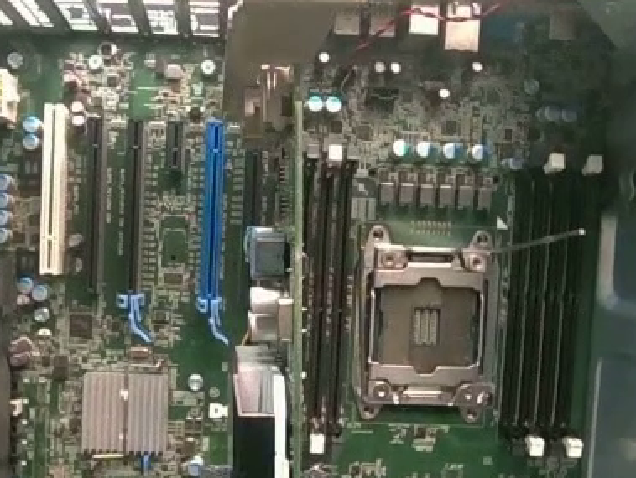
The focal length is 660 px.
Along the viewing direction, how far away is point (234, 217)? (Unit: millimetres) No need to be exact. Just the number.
344
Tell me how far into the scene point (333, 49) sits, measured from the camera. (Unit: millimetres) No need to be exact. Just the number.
351
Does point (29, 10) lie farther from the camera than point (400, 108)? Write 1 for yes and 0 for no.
0
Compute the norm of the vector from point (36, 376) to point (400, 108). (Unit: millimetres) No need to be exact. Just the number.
239
